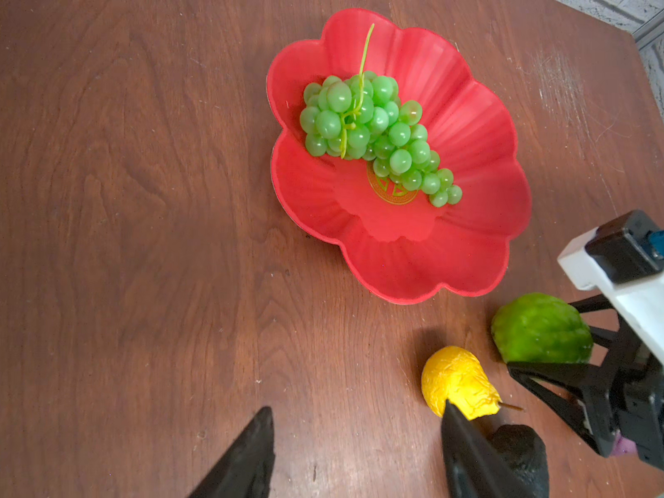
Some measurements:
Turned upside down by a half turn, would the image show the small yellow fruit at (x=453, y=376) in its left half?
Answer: yes
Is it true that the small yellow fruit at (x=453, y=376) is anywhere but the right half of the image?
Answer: no
